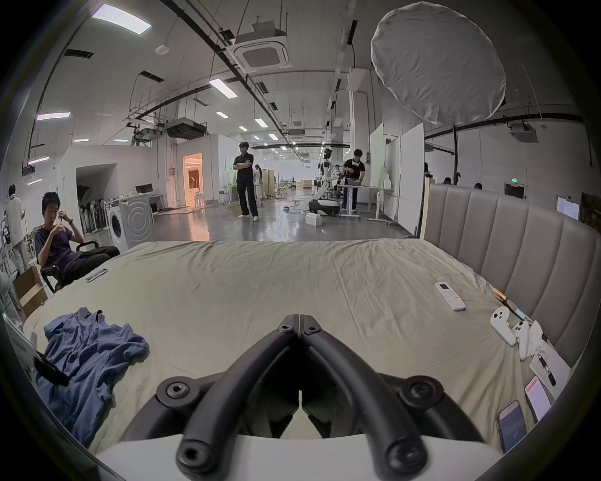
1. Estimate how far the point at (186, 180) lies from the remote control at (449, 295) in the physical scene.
Roughly 8.29 metres.
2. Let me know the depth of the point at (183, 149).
5.77 metres from the camera.
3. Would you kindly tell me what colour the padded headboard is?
The headboard is grey.
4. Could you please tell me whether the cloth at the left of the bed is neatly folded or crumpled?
The cloth is crumpled.
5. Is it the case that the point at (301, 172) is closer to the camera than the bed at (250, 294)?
No
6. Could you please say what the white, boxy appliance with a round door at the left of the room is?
It is a front-loading washing machine.
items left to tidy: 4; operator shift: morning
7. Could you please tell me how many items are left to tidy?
There are 4 items left to tidy.
